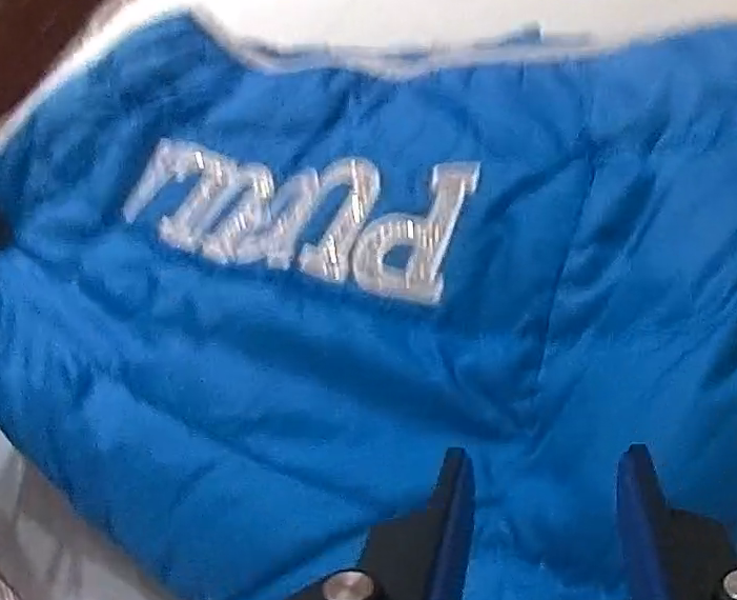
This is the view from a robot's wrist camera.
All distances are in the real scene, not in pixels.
The direct distance between point x=488, y=346 and point x=250, y=38 works out to 0.436 metres.
The depth of point x=488, y=346 is 0.190 metres.
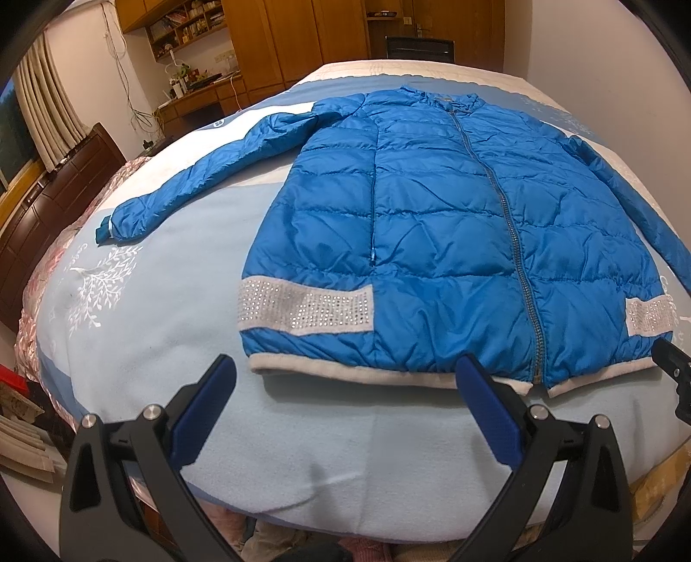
The direct distance between point x=477, y=333 and point x=213, y=432 works out to 0.193 metres.
The depth of point x=437, y=274 is 0.182 metres.
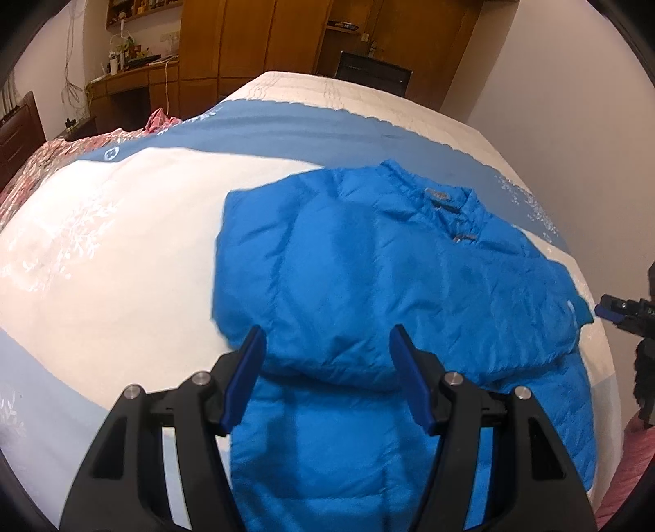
The direct distance between point x=465, y=338 and point x=399, y=458 works out to 0.099 metres.
The depth of point x=465, y=338 is 0.162 metres.
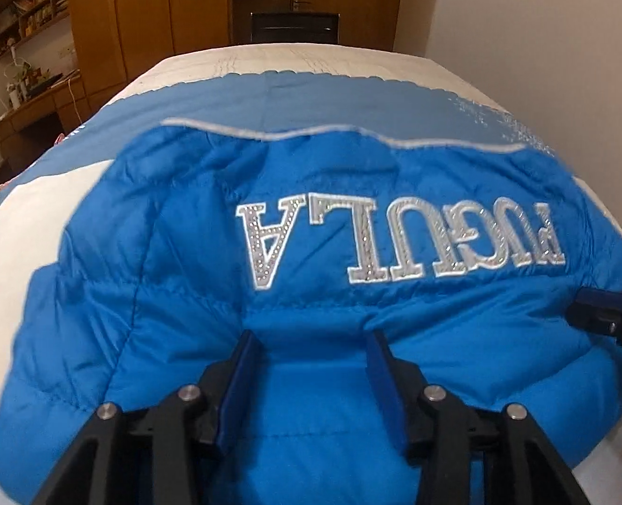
The direct distance between point x=224, y=58 and point x=190, y=304 works out to 0.757 metres.
The depth of point x=177, y=257 is 0.127 metres.
